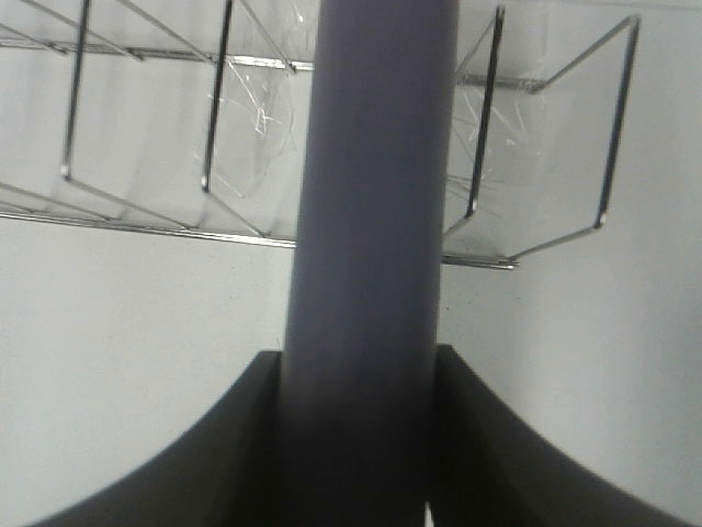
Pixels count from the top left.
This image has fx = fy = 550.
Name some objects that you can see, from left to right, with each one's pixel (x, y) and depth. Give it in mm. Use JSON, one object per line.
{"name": "clear plastic bag", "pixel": [256, 118], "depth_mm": 262}
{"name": "clear plastic bag", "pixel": [292, 24], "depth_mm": 260}
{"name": "metal wire rack", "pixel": [478, 67], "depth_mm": 252}
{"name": "clear plastic bag", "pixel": [509, 174], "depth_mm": 251}

